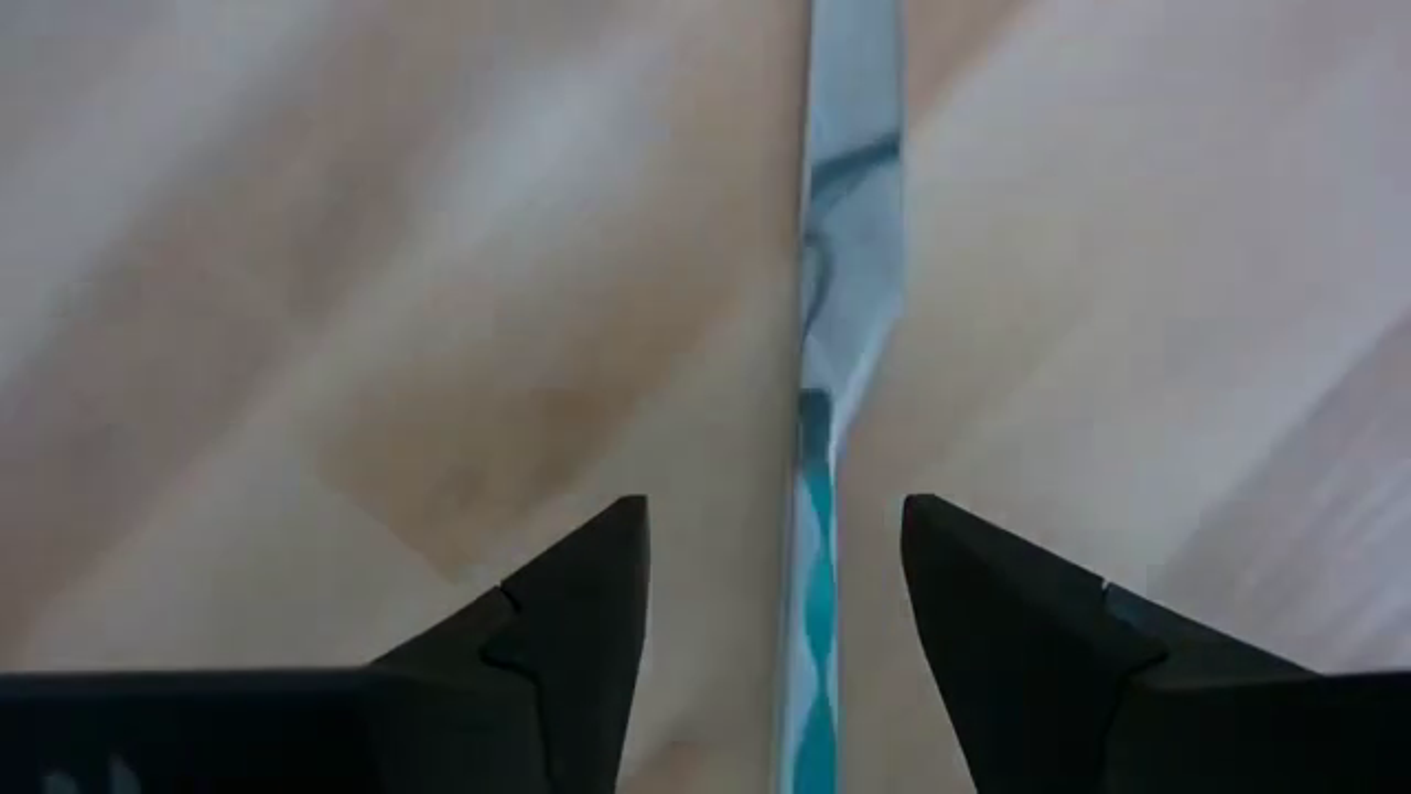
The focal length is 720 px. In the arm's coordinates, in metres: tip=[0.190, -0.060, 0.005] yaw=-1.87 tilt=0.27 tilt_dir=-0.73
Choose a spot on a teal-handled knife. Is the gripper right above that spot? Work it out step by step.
Teal-handled knife: pixel (845, 378)
Going straight down, the gripper lands at: (761, 505)
Error right in the picture ≈ 0.014 m
Error up in the picture ≈ 0.021 m
Picture right, in the arm's axes = (cos(yaw), sin(yaw)) = (cos(-1.87), sin(-1.87)) = (-0.295, -0.956)
Picture up, in the arm's axes = (-sin(yaw), cos(yaw)) = (0.956, -0.295)
Move = error right × picture right + error up × picture up = 0.014 × (-0.295, -0.956) + 0.021 × (0.956, -0.295) = (0.016, -0.020) m
Goal = tip + move = (0.190, -0.060) + (0.016, -0.020) = (0.206, -0.080) m
Length of the move = √(0.016² + (-0.020)²) = 0.026 m
Lined up (within 0.02 m)? 0.026 ≥ 0.02, so no
